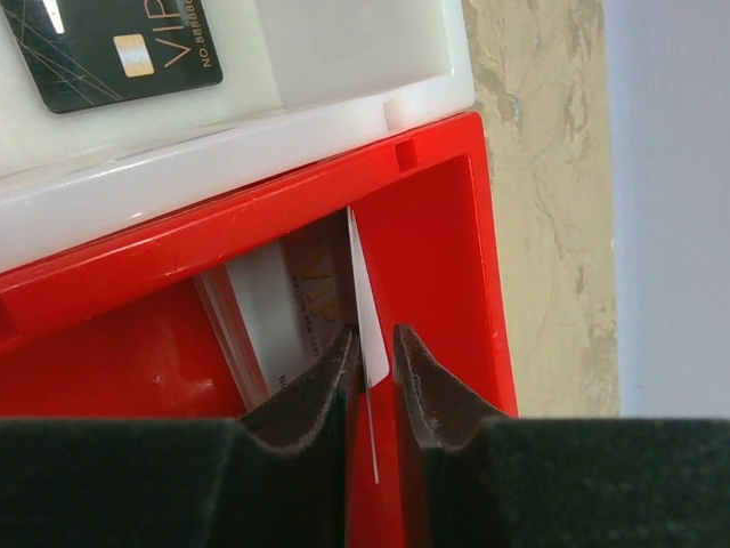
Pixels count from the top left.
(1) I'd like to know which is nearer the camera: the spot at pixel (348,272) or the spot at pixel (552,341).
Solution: The spot at pixel (348,272)
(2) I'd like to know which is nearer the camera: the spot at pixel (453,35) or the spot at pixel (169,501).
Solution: The spot at pixel (169,501)
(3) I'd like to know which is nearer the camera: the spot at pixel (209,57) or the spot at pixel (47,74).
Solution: The spot at pixel (47,74)
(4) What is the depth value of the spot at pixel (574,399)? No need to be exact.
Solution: 407 mm
